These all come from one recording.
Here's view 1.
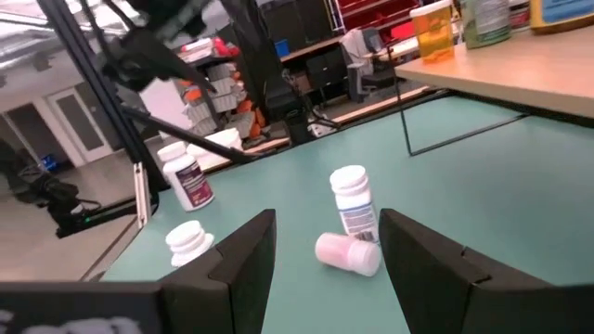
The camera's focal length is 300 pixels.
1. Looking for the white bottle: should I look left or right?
left
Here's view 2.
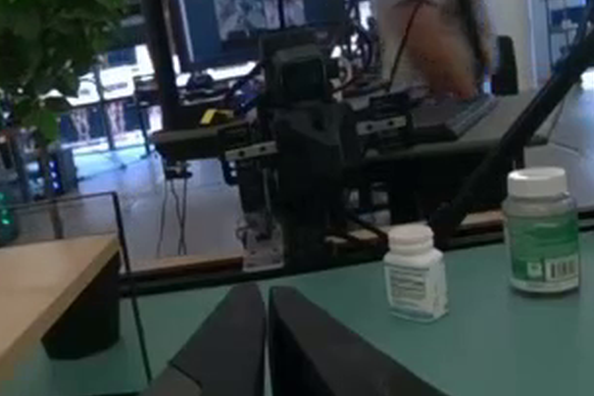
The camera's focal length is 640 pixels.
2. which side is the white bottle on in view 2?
right
